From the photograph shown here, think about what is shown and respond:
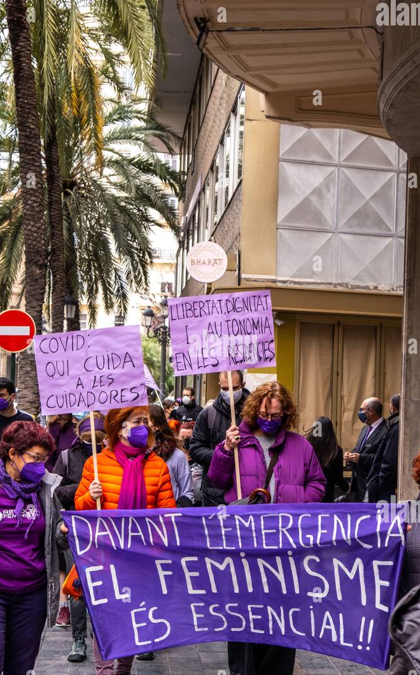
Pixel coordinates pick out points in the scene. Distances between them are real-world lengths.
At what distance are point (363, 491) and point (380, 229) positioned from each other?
373 inches

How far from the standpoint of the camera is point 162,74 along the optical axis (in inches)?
645

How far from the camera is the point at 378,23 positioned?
8.91 meters

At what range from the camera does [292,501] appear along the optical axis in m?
6.52

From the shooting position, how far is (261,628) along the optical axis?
5726 millimetres

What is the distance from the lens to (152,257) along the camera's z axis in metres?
29.1

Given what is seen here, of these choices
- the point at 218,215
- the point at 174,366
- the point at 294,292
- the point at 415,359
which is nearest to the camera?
the point at 174,366

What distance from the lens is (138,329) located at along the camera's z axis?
676 cm

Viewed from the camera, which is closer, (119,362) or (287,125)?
(119,362)

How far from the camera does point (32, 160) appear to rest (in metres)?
15.7

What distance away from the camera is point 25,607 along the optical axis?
5.10 metres

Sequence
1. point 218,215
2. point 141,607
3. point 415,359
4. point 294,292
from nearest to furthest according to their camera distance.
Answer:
1. point 141,607
2. point 415,359
3. point 294,292
4. point 218,215

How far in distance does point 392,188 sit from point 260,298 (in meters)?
13.4

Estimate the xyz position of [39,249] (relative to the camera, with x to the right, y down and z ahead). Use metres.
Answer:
(-2.69, -1.38, 16.09)

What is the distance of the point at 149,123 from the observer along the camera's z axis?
104ft

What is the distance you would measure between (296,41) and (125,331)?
19.3ft

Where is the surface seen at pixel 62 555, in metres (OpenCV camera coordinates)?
(-1.18, 1.74, 8.09)

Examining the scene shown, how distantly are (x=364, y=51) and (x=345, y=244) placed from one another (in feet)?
25.9

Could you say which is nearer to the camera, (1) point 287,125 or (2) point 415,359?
(2) point 415,359

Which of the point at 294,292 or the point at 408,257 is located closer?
the point at 408,257

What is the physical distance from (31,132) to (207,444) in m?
9.10

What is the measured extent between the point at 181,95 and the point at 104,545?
117 ft

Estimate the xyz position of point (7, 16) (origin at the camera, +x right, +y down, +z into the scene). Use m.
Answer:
(-2.96, -4.69, 15.07)
